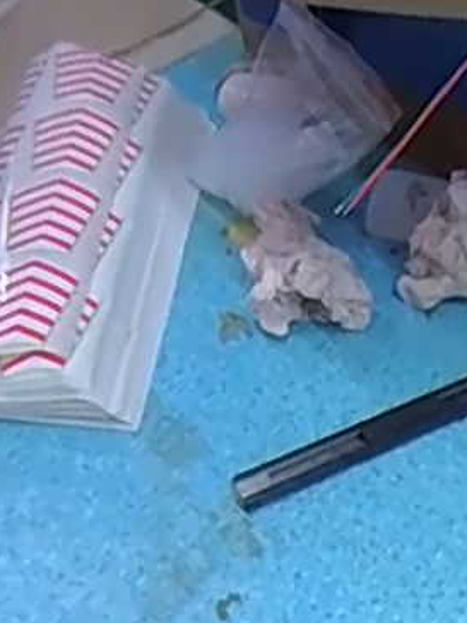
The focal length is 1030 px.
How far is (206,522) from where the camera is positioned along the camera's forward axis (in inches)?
15.89

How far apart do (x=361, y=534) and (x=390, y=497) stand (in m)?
0.021

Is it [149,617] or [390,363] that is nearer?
[149,617]

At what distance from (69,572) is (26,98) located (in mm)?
264

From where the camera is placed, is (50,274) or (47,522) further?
(50,274)

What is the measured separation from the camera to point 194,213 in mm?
524

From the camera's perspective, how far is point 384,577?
1.245 feet

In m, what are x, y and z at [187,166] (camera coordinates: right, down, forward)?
(-0.023, -0.073, 0.531)

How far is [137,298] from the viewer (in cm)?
47.0

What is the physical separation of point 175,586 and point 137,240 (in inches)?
6.86

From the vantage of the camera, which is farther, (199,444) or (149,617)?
(199,444)

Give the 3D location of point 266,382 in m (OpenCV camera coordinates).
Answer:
(0.014, 0.031, 0.448)

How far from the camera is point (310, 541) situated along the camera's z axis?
0.393m

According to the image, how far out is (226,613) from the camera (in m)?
0.376

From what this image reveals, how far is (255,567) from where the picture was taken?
0.388 m

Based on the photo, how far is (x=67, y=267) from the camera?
1.500ft

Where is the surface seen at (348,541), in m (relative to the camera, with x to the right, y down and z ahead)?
(0.044, 0.089, 0.391)

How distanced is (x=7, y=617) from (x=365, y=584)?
0.135 metres

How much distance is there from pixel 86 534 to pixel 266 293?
4.96 inches

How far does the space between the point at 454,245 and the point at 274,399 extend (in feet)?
0.332

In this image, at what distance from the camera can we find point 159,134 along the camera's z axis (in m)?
0.532
